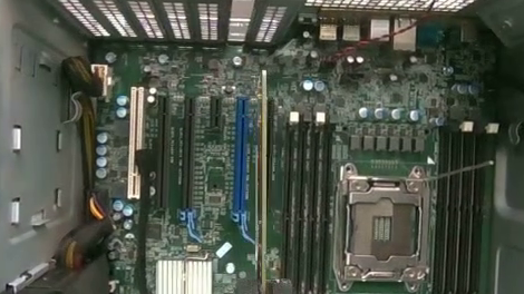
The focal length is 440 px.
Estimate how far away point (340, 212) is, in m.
0.352
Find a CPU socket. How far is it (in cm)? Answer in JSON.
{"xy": [380, 212], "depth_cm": 35.1}
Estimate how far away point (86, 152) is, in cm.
33.8
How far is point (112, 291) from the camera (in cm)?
34.5
